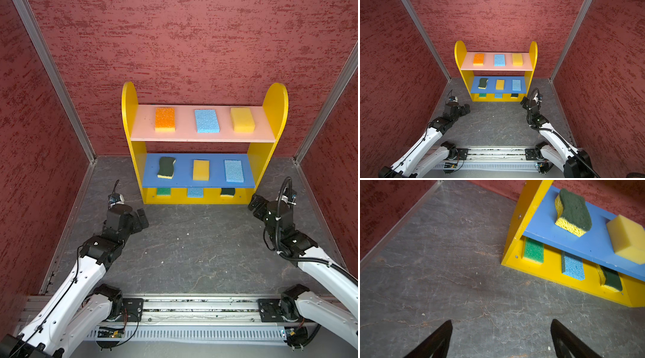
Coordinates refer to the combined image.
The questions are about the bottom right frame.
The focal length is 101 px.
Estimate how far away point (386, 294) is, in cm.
21.7
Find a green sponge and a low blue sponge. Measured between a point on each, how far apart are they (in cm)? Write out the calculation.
Green sponge: pixel (533, 251), depth: about 32.2 cm
Low blue sponge: pixel (573, 267), depth: about 34.4 cm
Gap across the image: about 15.1 cm
Depth gap = 34.4 - 32.2 = 2.2 cm
Total distance = sqrt(gap across the image^2 + depth gap^2) = sqrt(15.1^2 + 2.2^2) = 15.3 cm
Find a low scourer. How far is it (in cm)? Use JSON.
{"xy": [612, 280], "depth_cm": 35.5}
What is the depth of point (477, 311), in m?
0.247
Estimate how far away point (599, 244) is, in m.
0.229
